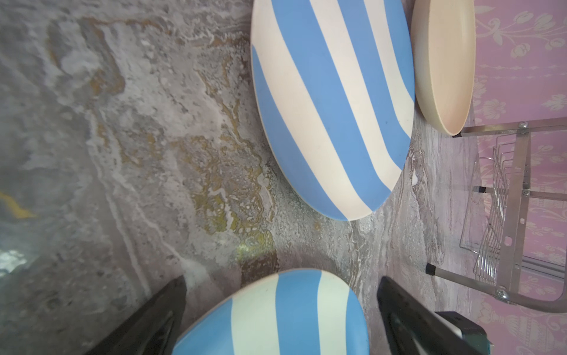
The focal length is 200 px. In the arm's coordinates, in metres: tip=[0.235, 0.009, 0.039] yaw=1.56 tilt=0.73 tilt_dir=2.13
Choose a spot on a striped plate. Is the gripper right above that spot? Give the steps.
Striped plate: pixel (333, 61)
Spot straight below the gripper: (247, 260)
Gap right in the picture ~ 0.072 m
Gap up in the picture ~ 0.123 m
Picture right, in the arm's axes = (cos(yaw), sin(yaw)) = (cos(1.56), sin(1.56)) = (0.011, 1.000)
Picture up, in the arm's axes = (-sin(yaw), cos(yaw)) = (-1.000, 0.011)
Move = gap right * picture right + gap up * picture up = 0.072 * (0.011, 1.000) + 0.123 * (-1.000, 0.011) = (-0.122, 0.073) m
Goal = tip + move = (0.235, 0.009) + (-0.122, 0.073) = (0.113, 0.082) m
Distance to move = sqrt((-0.122)**2 + 0.073**2) = 0.142 m
Lined up (within 0.02 m)? 0.142 >= 0.02, so no
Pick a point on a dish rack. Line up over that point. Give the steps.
Dish rack: pixel (500, 259)
Spot straight below the gripper: (247, 260)
Gap right in the picture ~ 0.341 m
Gap up in the picture ~ -0.076 m
Picture right, in the arm's axes = (cos(yaw), sin(yaw)) = (cos(1.56), sin(1.56)) = (0.011, 1.000)
Picture up, in the arm's axes = (-sin(yaw), cos(yaw)) = (-1.000, 0.011)
Move = gap right * picture right + gap up * picture up = 0.341 * (0.011, 1.000) + (-0.076) * (-1.000, 0.011) = (0.080, 0.340) m
Goal = tip + move = (0.235, 0.009) + (0.080, 0.340) = (0.315, 0.349) m
Distance to move = sqrt(0.080**2 + 0.340**2) = 0.349 m
Lined up to begin with (within 0.02 m)? 0.349 >= 0.02, so no
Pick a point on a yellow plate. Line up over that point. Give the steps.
Yellow plate: pixel (444, 38)
Spot straight below the gripper: (247, 260)
Gap right in the picture ~ 0.316 m
Gap up in the picture ~ 0.211 m
Picture right, in the arm's axes = (cos(yaw), sin(yaw)) = (cos(1.56), sin(1.56)) = (0.011, 1.000)
Picture up, in the arm's axes = (-sin(yaw), cos(yaw)) = (-1.000, 0.011)
Move = gap right * picture right + gap up * picture up = 0.316 * (0.011, 1.000) + 0.211 * (-1.000, 0.011) = (-0.208, 0.318) m
Goal = tip + move = (0.235, 0.009) + (-0.208, 0.318) = (0.027, 0.327) m
Distance to move = sqrt((-0.208)**2 + 0.318**2) = 0.380 m
Lined up to begin with (within 0.02 m)? 0.380 >= 0.02, so no
